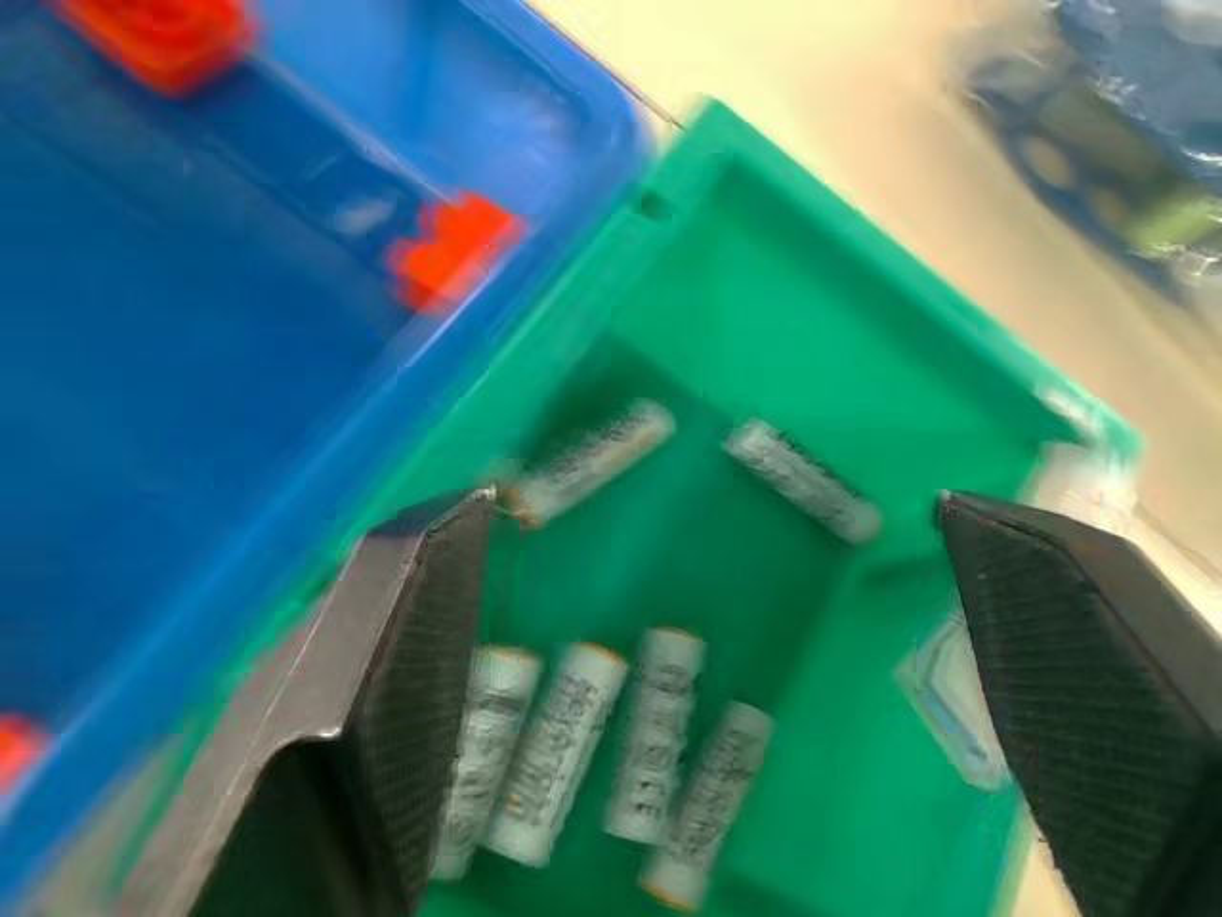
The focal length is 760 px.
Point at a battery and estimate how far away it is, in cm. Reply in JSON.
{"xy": [554, 755], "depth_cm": 17.8}
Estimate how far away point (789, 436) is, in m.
0.220
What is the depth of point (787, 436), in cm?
22.0
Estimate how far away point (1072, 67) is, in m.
0.274
